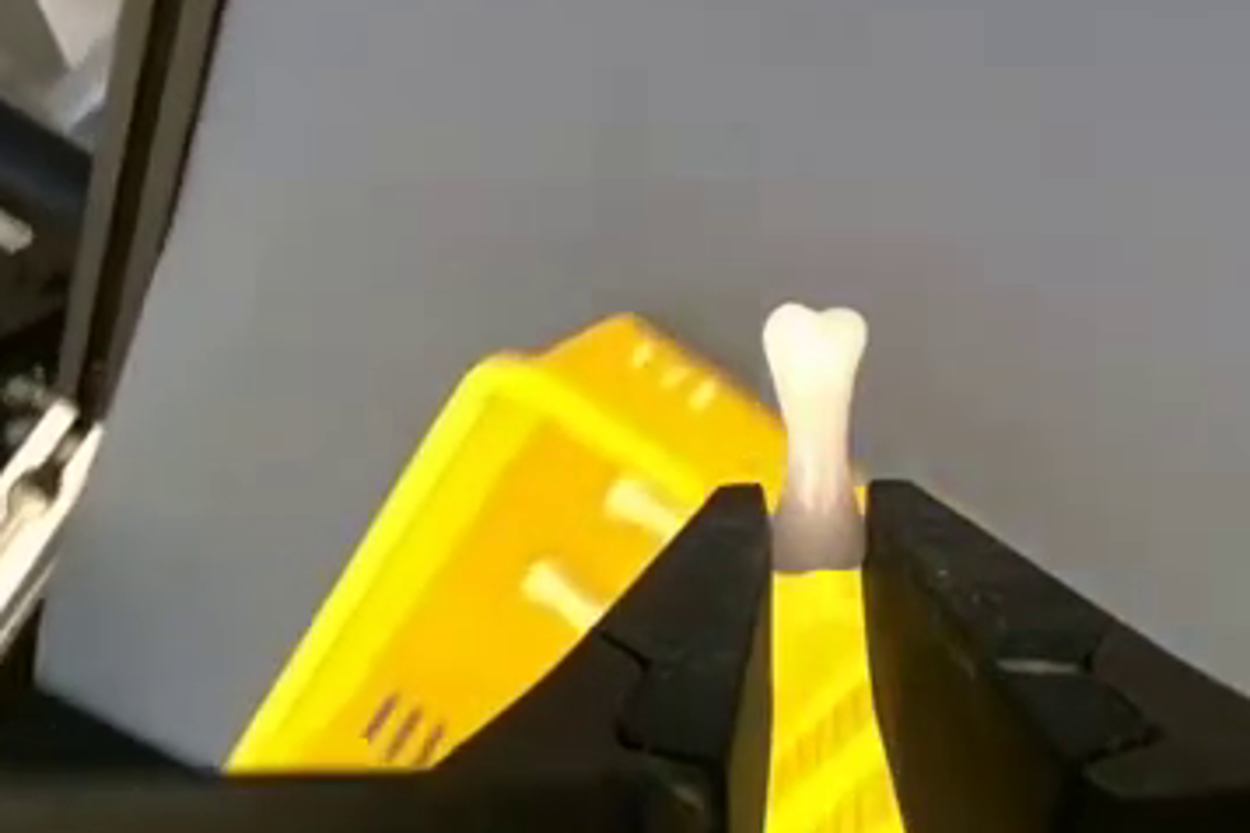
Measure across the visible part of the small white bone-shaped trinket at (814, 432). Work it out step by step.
True size: about 2.5 cm
Edges: (814, 309), (814, 568)
Size in the image = 568 - 309 = 259 px
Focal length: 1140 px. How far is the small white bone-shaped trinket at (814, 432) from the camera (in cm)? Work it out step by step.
Distance = focal length * true size / size in the image = 1140 * 2.5 / 259 = 11.0 cm
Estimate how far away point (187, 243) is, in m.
0.258
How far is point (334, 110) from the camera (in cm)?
23.4
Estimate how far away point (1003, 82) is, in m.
0.197
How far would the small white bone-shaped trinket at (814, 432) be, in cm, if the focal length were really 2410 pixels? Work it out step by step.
Distance = focal length * true size / size in the image = 2410 * 2.5 / 259 = 23.3 cm
